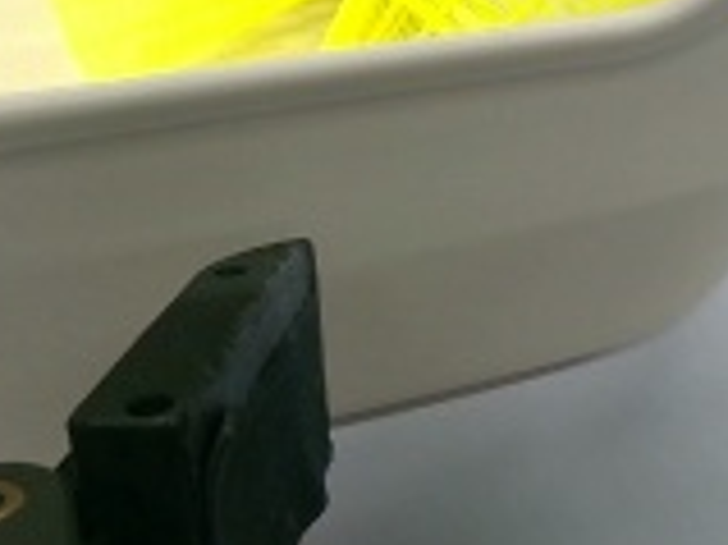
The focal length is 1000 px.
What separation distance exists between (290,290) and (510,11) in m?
0.085

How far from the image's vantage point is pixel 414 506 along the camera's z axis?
0.524 ft

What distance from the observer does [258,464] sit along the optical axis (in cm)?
8.5

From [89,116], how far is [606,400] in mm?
109

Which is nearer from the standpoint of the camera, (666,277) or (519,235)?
(519,235)

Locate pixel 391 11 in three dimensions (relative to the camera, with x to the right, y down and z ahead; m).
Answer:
(0.005, -0.043, 0.171)

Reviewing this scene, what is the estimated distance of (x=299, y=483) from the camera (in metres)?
0.094

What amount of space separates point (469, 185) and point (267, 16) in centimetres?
10.2

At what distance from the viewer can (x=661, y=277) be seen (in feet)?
0.505

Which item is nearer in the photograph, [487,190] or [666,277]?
[487,190]

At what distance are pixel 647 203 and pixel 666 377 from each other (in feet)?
0.174

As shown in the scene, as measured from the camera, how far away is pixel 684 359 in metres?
0.174

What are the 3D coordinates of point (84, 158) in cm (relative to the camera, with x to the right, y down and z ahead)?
(-2.4, -1.0, 9.5)

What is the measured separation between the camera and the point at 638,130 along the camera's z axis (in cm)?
11.4

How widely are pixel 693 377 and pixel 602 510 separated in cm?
3.2

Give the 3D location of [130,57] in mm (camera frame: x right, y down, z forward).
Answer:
(-43, -41, 204)

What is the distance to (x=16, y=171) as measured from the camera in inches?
3.72

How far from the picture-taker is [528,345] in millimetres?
160

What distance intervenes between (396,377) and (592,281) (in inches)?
1.36

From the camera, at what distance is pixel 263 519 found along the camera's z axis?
0.085m
